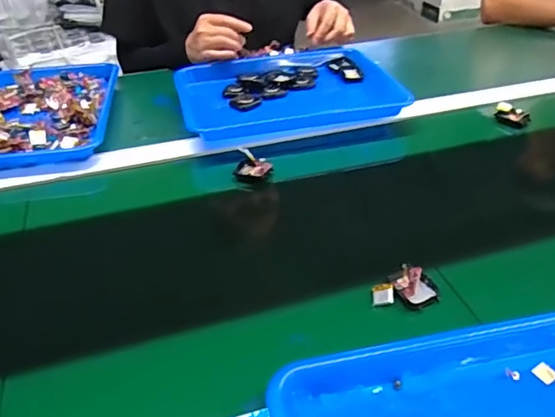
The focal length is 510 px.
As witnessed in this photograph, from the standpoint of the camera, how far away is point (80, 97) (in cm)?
76.6

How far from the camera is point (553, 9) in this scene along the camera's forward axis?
0.994 meters

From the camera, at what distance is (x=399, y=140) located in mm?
761

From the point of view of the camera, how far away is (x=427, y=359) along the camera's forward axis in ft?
1.388

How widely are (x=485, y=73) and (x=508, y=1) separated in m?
0.181

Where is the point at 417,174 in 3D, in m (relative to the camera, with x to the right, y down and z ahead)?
(0.447, -0.108, 1.624)

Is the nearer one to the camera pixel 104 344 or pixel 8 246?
pixel 8 246

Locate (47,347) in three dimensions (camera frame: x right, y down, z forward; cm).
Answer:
(-55.7, 33.5, 123.3)

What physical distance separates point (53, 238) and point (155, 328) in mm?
369

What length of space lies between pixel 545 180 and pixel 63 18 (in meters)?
1.400

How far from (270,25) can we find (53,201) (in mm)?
570

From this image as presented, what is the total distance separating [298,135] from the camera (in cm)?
74.8

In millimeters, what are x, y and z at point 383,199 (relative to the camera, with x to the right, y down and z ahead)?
(353, -31, 1703)

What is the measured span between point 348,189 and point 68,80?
1.040 metres

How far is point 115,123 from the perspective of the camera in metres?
0.803

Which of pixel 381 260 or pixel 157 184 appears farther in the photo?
pixel 381 260

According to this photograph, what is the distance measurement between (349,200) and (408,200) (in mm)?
191

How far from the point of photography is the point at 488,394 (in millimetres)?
398

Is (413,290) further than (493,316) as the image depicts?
No

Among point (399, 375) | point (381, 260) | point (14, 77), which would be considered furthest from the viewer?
point (381, 260)

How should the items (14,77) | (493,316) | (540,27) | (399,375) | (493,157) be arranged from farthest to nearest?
(493,157)
(540,27)
(14,77)
(493,316)
(399,375)

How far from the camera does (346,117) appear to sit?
0.750 m

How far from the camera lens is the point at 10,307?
46.99 inches
